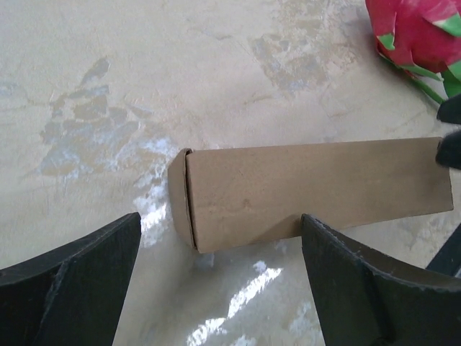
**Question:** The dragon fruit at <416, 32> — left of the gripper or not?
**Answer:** No.

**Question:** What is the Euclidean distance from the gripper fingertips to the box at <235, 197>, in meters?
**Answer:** 0.016 m in a straight line.

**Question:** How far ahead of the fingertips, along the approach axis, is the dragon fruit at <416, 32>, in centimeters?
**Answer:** 22.4 cm more.

